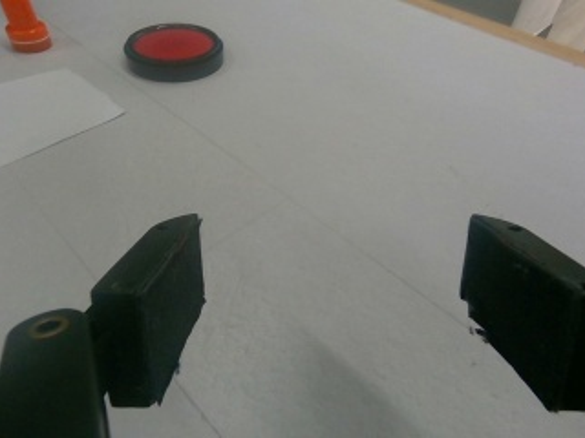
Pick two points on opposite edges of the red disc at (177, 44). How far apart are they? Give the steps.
True size ≈ 5.5 cm
Edge pixels: (134, 44), (212, 44)
Size in pixels = 212 − 134 = 78 px
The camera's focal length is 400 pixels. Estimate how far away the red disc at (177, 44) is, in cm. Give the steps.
Depth = focal length × true size ÷ size in pixels = 400 × 5.5 ÷ 78 = 28.2 cm
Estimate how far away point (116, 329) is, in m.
0.067
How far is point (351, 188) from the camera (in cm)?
20.6
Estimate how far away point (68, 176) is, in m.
0.199
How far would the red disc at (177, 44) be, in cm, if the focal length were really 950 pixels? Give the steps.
Depth = focal length × true size ÷ size in pixels = 950 × 5.5 ÷ 78 = 67.0 cm
